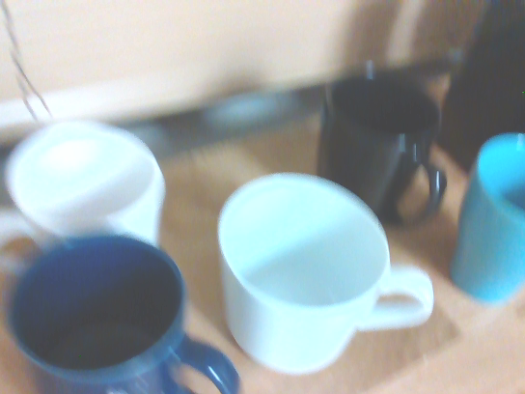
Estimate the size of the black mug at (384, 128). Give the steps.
Physical span ≈ 10.6 cm
Edge pixels: (378, 217), (388, 76)
Apparent span = √((388 - 378)² + (217 - 76)²) = 141 px
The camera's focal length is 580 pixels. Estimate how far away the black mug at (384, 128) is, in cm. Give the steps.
Distance from the camera = focal length · physical span / apparent span = 580 · 10.6 / 141 = 43.6 cm
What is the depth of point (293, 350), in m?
0.356
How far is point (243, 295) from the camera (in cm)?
33.1
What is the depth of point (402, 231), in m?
0.482
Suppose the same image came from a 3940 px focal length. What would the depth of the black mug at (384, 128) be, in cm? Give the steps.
Distance from the camera = focal length · physical span / apparent span = 3940 · 10.6 / 141 = 296.2 cm
